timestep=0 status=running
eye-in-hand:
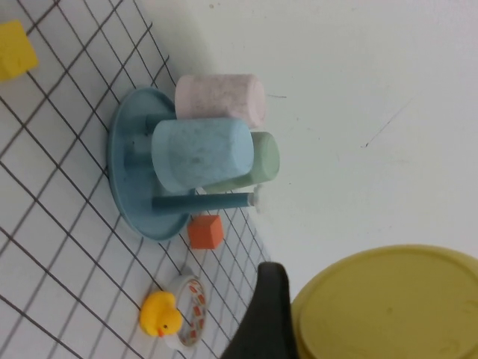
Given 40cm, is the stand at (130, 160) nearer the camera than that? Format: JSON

{"answer": false}

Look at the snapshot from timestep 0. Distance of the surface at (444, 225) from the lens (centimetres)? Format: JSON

{"answer_cm": 71.9}

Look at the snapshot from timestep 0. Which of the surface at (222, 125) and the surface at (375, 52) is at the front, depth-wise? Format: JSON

{"answer": "surface at (222, 125)"}

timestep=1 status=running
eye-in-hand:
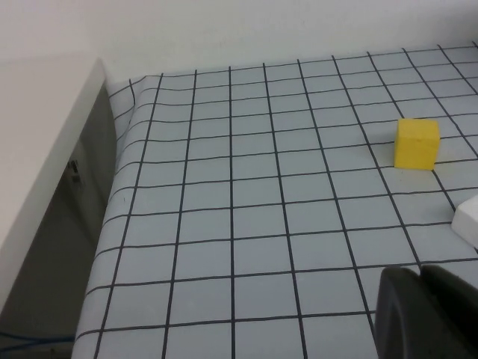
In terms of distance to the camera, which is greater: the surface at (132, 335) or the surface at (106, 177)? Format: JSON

{"answer": "surface at (106, 177)"}

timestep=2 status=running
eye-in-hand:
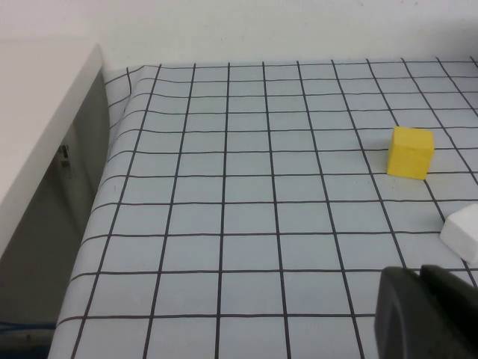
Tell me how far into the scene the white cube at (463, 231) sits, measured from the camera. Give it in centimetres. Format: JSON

{"answer_cm": 36.9}

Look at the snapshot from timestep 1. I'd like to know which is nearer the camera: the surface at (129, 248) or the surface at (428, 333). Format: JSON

{"answer": "surface at (428, 333)"}

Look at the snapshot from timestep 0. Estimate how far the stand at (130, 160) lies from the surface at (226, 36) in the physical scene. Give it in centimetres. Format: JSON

{"answer_cm": 22.3}

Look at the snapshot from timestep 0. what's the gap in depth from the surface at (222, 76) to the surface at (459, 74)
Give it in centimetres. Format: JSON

{"answer_cm": 8.3}

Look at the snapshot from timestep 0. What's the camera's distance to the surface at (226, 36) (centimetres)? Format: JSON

{"answer_cm": 58.6}

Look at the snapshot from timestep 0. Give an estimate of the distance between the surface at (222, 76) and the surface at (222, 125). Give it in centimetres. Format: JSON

{"answer_cm": 8.5}

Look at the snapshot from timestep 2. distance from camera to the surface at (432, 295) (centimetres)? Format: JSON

{"answer_cm": 9.8}

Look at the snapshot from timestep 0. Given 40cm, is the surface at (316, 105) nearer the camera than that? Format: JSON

{"answer": false}

